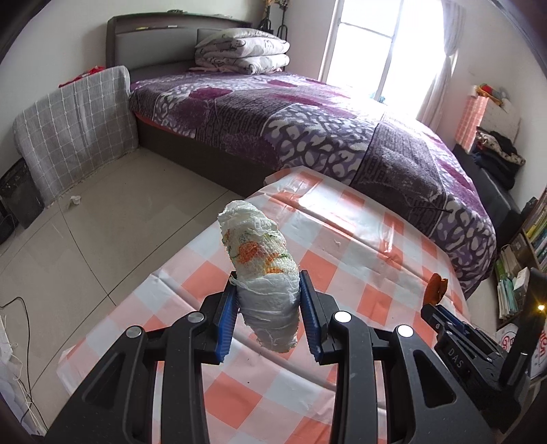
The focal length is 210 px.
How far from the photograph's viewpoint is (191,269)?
28.0 centimetres

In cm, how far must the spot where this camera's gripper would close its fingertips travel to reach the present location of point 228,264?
17.7

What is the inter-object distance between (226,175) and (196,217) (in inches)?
7.45

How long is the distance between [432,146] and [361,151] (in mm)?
660

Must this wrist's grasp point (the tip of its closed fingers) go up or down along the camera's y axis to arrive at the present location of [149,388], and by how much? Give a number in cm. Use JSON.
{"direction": "down", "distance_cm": 2.3}

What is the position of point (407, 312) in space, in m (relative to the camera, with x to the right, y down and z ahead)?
(0.230, 0.144, 0.274)

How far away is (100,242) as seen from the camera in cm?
55.5

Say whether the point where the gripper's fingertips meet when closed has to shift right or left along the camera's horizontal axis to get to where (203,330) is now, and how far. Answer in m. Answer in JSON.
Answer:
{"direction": "left", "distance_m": 0.025}

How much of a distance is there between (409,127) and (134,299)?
133.9 cm

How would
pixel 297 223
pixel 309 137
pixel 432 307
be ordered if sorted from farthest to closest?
pixel 309 137
pixel 297 223
pixel 432 307

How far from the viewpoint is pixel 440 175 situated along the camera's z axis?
496 millimetres

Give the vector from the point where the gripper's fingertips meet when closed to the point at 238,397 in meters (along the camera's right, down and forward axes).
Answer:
(-0.034, 0.158, 0.048)

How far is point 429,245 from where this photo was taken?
397mm

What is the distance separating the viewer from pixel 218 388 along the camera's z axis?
0.18 m

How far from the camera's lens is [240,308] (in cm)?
10.2

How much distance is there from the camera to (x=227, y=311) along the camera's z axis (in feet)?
0.27

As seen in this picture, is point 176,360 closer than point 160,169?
Yes

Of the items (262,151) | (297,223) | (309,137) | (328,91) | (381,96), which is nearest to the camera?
(297,223)

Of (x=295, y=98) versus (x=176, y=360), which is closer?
(x=176, y=360)

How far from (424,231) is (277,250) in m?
0.53

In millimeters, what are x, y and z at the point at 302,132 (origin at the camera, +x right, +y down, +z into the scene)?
(90, -252, 523)

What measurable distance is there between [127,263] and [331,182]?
62.7 cm

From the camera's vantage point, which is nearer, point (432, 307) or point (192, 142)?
point (432, 307)

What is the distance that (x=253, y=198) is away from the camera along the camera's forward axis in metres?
0.40

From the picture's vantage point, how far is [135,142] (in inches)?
37.31

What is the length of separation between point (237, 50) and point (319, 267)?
4.920 ft

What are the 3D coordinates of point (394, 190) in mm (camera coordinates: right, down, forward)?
(314, -89, 458)
